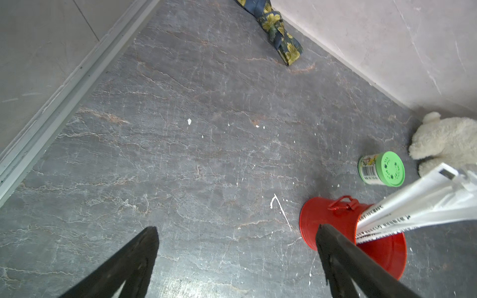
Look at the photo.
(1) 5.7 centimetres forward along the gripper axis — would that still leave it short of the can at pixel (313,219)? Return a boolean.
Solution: True
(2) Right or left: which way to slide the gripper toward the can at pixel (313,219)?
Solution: Right.
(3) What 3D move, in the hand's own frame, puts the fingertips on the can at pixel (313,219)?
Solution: 13.0 centimetres right, 15.2 centimetres down and 13.8 centimetres forward.
